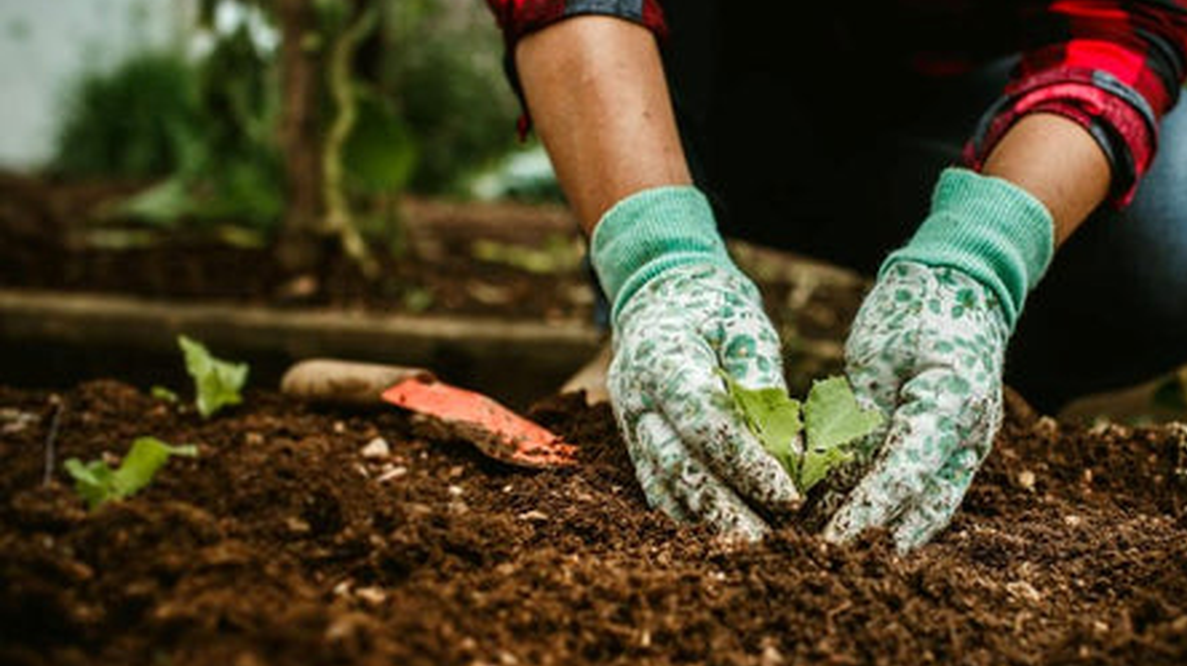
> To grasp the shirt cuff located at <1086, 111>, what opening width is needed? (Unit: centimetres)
9.9 cm.
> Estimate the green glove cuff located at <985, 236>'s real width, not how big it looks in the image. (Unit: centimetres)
7.3 cm.
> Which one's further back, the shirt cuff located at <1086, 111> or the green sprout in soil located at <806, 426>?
The shirt cuff.
